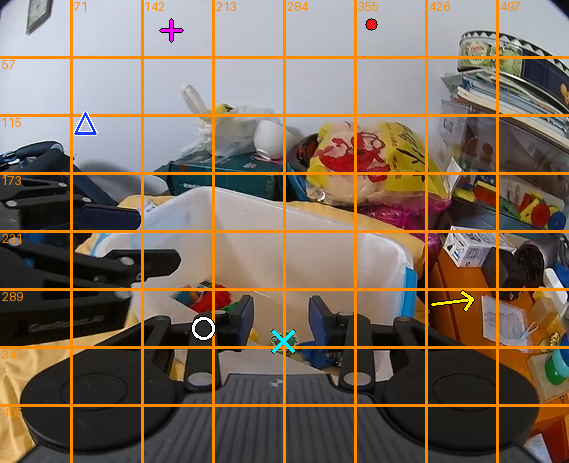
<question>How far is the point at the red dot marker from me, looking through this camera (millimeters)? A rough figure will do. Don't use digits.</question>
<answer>four hundred seventeen millimetres</answer>
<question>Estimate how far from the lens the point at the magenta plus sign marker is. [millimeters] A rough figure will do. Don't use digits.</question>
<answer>five hundred eight millimetres</answer>
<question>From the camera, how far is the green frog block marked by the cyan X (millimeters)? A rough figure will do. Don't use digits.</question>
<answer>two hundred seventy-eight millimetres</answer>
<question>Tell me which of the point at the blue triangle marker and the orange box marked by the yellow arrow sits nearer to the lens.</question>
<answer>the orange box marked by the yellow arrow</answer>
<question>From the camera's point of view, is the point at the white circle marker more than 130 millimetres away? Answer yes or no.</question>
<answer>no</answer>
